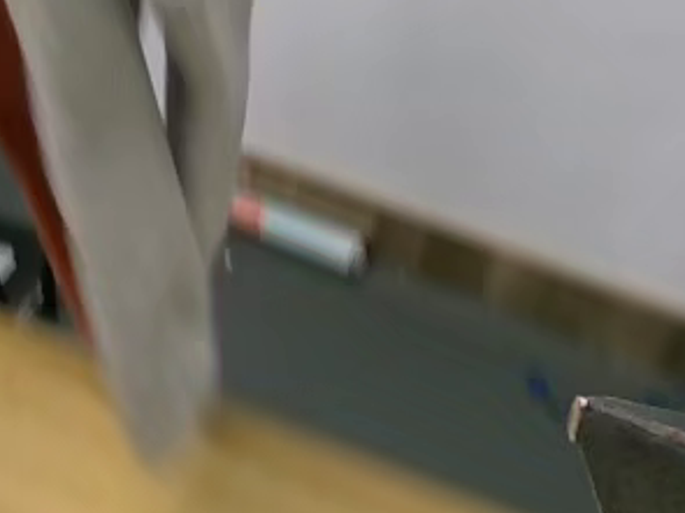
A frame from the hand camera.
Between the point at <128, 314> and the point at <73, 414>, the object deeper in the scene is the point at <73, 414>.
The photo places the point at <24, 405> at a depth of 275 mm.
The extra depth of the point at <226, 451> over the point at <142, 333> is 59 mm.
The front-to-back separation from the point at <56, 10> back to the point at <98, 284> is 28 mm.
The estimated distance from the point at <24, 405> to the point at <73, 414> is 17 mm.
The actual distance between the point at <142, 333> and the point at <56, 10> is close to 76 mm.
